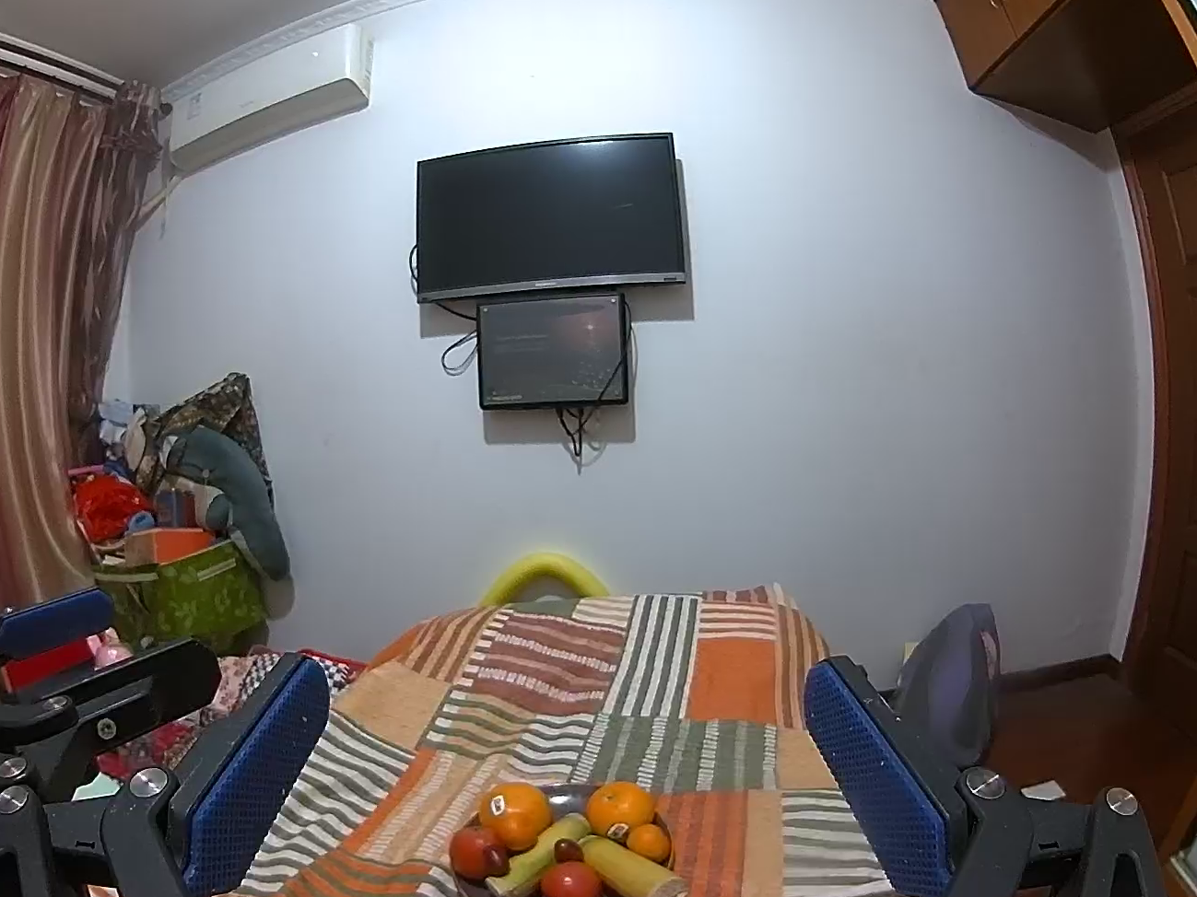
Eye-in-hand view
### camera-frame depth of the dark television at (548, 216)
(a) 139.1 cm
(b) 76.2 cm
a

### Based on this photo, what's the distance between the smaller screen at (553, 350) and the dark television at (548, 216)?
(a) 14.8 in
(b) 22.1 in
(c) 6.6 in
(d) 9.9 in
a

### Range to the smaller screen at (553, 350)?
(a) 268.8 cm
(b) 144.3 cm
b

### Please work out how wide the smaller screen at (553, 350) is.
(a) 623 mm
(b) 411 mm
b

